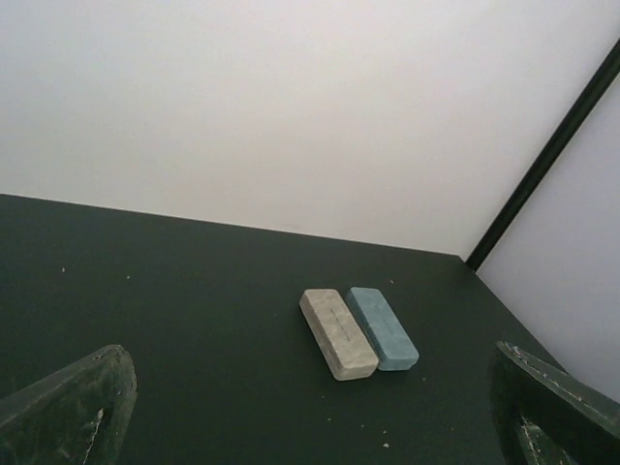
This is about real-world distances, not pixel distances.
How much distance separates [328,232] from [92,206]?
1.582ft

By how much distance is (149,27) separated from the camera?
1.843 ft

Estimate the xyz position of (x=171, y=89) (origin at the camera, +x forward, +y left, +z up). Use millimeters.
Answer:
(618, 228, 239)

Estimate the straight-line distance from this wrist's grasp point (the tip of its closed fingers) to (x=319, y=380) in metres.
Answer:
0.47

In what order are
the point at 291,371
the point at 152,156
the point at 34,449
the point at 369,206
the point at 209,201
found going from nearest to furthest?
the point at 34,449 → the point at 291,371 → the point at 152,156 → the point at 209,201 → the point at 369,206

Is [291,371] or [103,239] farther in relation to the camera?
[103,239]

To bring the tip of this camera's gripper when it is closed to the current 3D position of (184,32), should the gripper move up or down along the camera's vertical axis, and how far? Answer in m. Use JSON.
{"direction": "up", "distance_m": 0.345}

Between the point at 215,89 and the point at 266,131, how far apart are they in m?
0.12

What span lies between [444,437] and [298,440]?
0.712 feet

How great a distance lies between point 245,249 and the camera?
73.1 centimetres

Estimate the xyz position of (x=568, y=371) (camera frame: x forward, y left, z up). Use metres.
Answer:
(0.819, -0.562, -0.297)

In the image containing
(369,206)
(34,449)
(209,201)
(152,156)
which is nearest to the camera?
(34,449)

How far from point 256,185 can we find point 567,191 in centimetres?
71.5

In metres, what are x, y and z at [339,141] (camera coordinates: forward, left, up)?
(0.758, -0.057, 0.187)

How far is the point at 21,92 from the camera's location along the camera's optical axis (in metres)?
0.56

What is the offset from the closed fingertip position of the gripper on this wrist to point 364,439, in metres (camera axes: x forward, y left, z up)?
(0.384, -0.068, -0.227)

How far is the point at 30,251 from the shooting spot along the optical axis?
54.7 centimetres

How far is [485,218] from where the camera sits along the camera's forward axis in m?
1.00

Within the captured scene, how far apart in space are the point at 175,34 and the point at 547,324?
962 mm

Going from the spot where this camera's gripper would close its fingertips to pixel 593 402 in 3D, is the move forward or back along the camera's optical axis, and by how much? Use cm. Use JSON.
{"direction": "back", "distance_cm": 3.1}

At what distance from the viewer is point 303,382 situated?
52.1cm

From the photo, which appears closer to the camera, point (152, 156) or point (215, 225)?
point (152, 156)

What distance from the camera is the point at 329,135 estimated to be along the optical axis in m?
0.74

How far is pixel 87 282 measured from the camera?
21.09 inches

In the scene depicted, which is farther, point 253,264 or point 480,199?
point 480,199

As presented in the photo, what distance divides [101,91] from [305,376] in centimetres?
53.7

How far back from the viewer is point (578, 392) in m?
0.07
